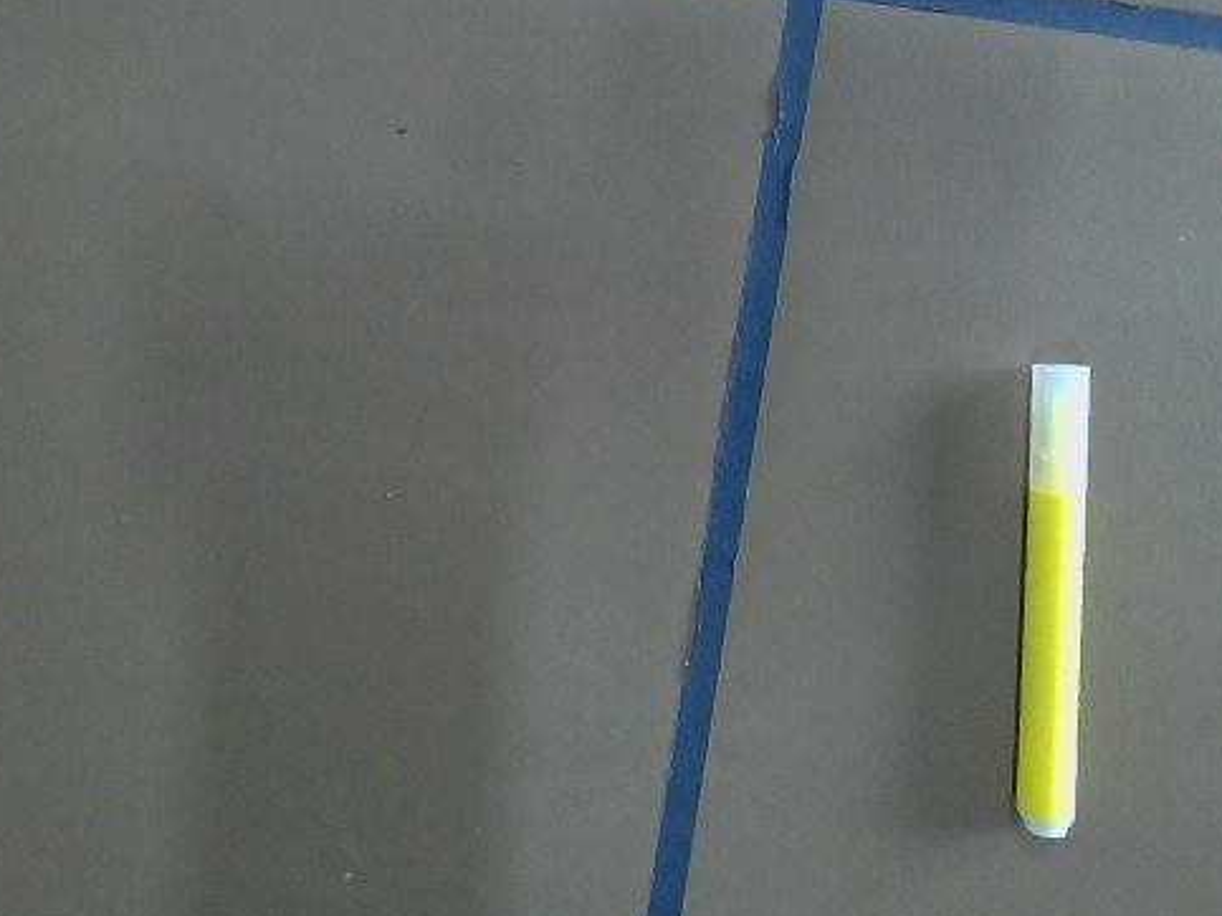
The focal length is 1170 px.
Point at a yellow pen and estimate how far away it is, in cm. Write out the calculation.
Location: (1053, 608)
Edges: (1043, 838), (1062, 366)
Apparent size = sqrt((1062 - 1043)^2 + (838 - 366)^2) = 472 px
Real size ≈ 13.5 cm
Depth = focal length * real size / apparent size = 1170 * 13.5 / 472 = 33.5 cm
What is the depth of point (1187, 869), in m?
0.339
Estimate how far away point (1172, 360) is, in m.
0.336
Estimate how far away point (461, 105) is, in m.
0.339
